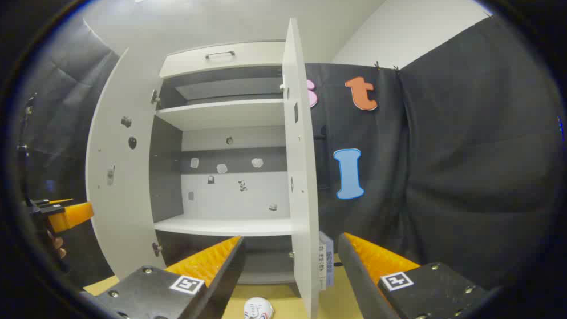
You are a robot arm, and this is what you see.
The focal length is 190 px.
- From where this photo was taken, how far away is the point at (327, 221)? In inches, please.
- about 38.1 in
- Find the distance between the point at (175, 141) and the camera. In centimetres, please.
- about 72.5 cm
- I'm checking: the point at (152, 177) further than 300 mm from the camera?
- yes
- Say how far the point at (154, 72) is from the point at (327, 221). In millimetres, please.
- about 1172 mm
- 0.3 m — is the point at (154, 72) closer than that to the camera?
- no
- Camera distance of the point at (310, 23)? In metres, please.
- about 1.556 m
